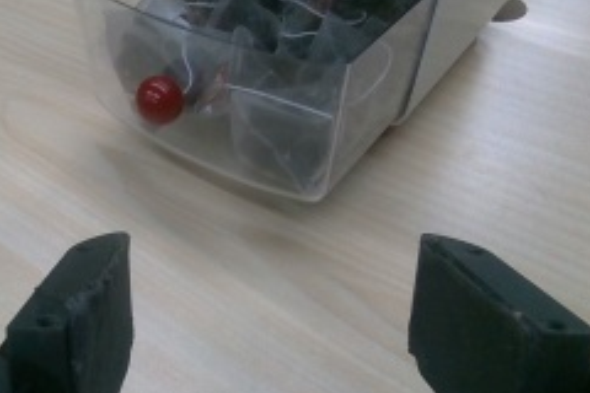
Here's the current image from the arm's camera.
the red knob z distance from camera (metres) = 0.18
